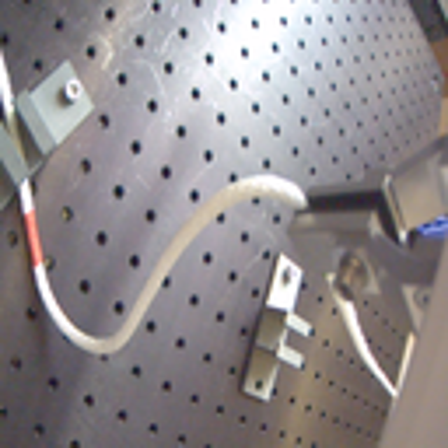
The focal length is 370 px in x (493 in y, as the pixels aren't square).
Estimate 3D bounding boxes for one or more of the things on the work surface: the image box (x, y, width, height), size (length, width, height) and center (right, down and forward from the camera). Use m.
metal bracket with pegs: [242, 256, 70, 146]; [0.088, 0.036, 0.029]; [0.047, 0.066, 0.285] m

